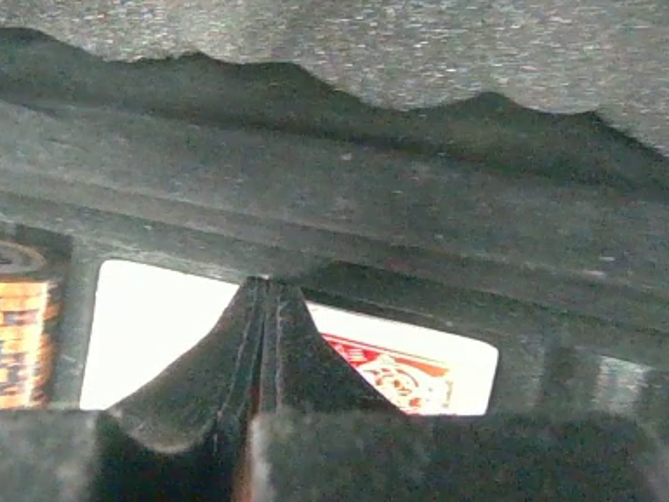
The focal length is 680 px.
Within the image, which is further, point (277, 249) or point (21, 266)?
point (21, 266)

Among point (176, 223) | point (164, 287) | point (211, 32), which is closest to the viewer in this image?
point (211, 32)

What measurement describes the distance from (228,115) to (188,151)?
12mm

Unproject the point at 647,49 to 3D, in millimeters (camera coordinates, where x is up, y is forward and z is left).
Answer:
(28, 95, -44)

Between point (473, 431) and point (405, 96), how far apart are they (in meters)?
0.09

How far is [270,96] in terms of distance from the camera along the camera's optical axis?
4.66 inches

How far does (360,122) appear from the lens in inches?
4.65

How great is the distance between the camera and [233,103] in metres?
0.12

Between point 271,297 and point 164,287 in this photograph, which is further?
point 164,287

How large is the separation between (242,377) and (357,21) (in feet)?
0.19

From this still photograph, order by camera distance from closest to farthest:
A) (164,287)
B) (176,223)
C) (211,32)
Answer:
(211,32), (176,223), (164,287)

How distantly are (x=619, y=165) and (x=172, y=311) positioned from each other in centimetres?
9.8

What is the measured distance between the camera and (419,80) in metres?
0.11

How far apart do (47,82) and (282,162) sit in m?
0.05

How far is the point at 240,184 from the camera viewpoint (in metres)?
0.11

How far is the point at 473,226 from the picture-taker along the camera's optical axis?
4.16 inches

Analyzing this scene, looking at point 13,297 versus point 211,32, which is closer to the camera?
point 211,32

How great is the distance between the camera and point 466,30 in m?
0.10

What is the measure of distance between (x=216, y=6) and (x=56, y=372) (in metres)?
0.10

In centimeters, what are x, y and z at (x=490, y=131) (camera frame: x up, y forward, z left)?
(2.1, 11.8, -2.7)

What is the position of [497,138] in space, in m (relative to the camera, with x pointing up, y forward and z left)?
(0.019, 0.117, -0.028)

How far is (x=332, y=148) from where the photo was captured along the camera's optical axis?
10.8 cm

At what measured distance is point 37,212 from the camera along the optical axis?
0.14 metres
